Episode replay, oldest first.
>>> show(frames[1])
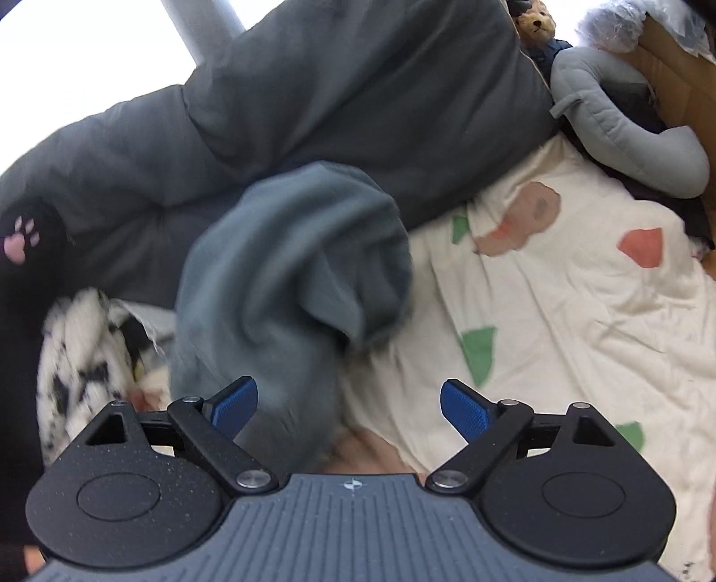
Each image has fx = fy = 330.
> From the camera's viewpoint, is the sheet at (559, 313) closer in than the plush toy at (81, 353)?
Yes
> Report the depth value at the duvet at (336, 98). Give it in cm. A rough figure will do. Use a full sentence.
From the lens, the duvet at (336, 98) is about 37 cm away.
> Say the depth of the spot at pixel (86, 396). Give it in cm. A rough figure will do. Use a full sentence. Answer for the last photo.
The spot at pixel (86, 396) appears at a camera distance of 35 cm.
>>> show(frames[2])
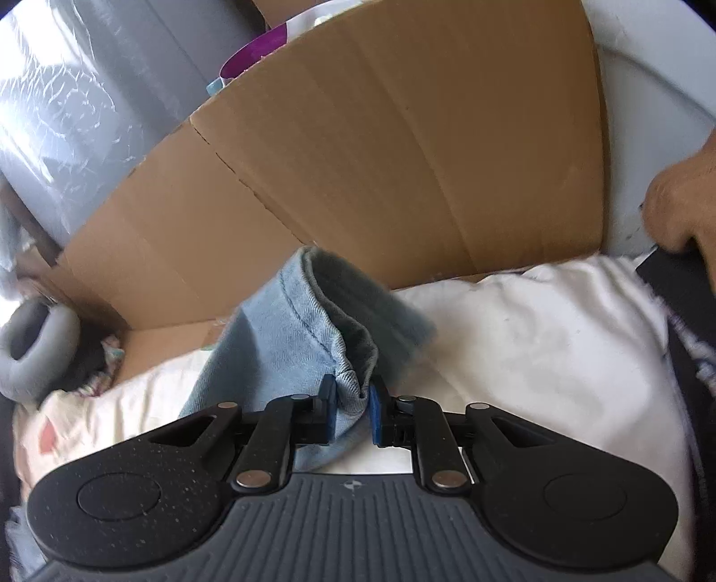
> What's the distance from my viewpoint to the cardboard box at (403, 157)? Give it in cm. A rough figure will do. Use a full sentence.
Seen from the camera, the cardboard box at (403, 157) lies at a depth of 18 cm.
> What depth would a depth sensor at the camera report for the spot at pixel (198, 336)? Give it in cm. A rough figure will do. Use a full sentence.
Seen from the camera, the spot at pixel (198, 336) lies at a depth of 41 cm.
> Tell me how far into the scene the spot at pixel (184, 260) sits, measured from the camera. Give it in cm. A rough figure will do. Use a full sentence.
The distance between the lens and the spot at pixel (184, 260) is 33 cm.
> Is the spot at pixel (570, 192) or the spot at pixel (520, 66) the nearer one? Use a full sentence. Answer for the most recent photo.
Weighing the spot at pixel (570, 192) against the spot at pixel (520, 66) for camera distance, the nearer is the spot at pixel (520, 66).
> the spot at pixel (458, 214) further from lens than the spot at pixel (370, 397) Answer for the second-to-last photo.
Yes
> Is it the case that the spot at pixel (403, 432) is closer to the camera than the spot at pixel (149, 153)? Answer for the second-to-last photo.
Yes
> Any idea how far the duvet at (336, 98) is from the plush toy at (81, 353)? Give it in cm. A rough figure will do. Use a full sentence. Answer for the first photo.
The actual distance between the duvet at (336, 98) and the plush toy at (81, 353) is close to 51 cm.
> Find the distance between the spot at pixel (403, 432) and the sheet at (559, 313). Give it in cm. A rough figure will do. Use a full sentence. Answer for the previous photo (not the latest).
As the crow flies, the spot at pixel (403, 432) to the sheet at (559, 313) is 22 cm.
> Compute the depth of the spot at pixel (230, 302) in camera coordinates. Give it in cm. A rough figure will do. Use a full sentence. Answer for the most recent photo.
The distance from the camera to the spot at pixel (230, 302) comes out to 37 cm.
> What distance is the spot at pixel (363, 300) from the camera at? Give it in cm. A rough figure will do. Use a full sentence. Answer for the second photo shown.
Measured from the camera, the spot at pixel (363, 300) is 17 cm away.
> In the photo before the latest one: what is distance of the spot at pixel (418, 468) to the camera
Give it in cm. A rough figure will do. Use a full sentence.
Relative to the camera, the spot at pixel (418, 468) sits at a depth of 30 cm.
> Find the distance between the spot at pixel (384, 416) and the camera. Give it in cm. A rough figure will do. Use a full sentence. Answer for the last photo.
The spot at pixel (384, 416) is at a depth of 9 cm.
